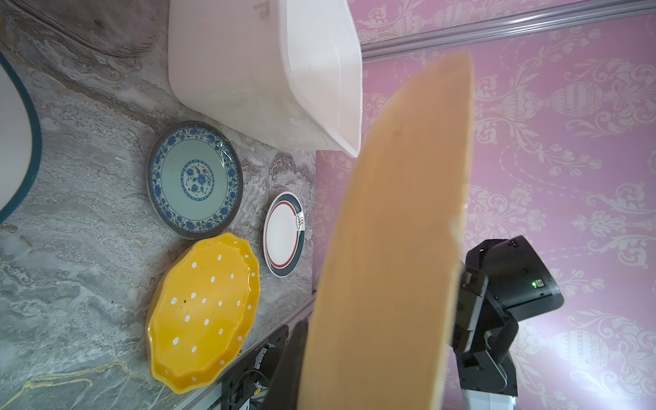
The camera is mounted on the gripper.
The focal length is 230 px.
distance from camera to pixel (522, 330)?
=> 58.0 cm
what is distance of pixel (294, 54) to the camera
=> 51.6 cm
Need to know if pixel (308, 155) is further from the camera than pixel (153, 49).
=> Yes
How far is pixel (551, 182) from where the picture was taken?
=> 57.5 cm
